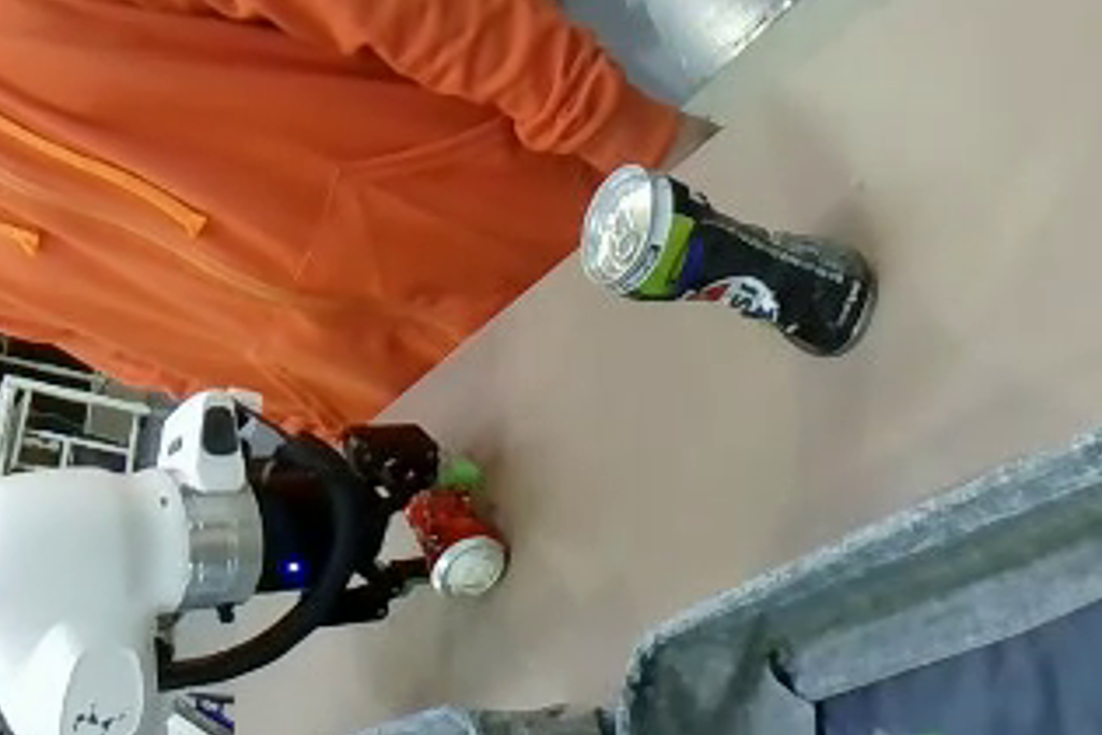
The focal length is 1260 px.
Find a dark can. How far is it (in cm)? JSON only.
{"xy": [725, 264], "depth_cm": 53.9}
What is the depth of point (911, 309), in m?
0.548
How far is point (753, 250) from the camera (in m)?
0.544
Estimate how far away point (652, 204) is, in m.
0.520
